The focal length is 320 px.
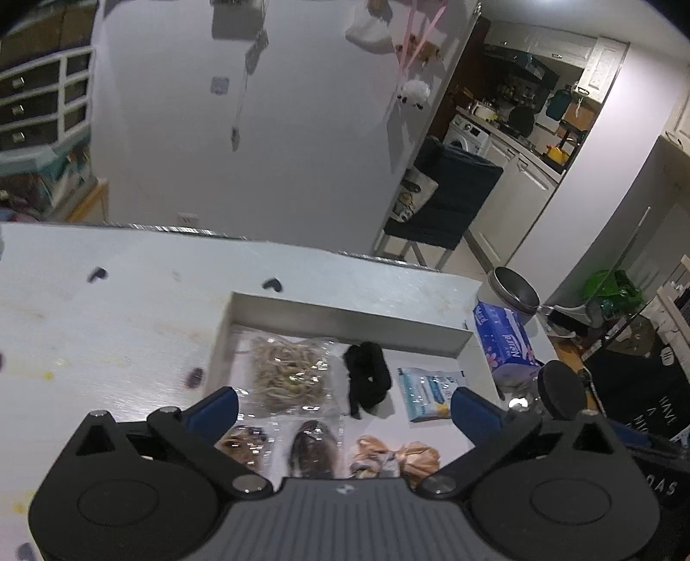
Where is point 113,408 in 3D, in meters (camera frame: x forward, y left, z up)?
(0.253, 0.232, -0.094)

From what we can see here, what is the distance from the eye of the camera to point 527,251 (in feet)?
5.582

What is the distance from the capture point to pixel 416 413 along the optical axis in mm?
348

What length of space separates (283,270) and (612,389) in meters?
1.586

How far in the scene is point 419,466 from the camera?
0.919 ft

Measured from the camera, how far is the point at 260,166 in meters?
0.957

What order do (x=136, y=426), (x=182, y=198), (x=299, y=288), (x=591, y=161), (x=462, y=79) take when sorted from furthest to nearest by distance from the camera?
(x=462, y=79), (x=591, y=161), (x=182, y=198), (x=299, y=288), (x=136, y=426)

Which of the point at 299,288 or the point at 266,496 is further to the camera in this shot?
the point at 299,288

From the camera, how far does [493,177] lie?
1112 mm

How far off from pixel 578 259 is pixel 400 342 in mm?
1493

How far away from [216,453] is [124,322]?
0.339m

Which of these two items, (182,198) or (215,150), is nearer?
(215,150)

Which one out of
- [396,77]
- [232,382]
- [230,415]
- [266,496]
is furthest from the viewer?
[396,77]

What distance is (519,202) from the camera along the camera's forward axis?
5.821 feet

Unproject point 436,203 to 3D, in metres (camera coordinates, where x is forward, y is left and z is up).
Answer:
(1.190, -0.365, 0.444)

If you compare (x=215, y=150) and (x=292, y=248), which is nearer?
(x=292, y=248)

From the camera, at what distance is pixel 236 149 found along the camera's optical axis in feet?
2.943

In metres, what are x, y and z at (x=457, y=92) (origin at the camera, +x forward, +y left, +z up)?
(2.401, -1.083, 2.140)

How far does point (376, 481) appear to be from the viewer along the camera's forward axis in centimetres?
6.1

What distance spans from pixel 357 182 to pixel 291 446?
96.6cm

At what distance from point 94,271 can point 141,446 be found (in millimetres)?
406

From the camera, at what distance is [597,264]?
52.11 inches

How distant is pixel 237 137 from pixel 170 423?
102.7 cm
